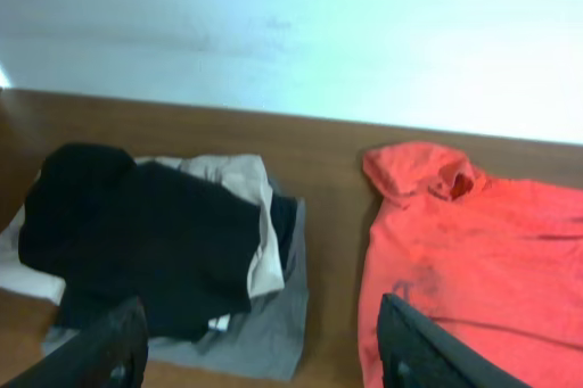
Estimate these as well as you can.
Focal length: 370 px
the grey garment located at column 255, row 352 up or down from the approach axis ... down
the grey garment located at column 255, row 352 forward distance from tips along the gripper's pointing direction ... 19.5 cm
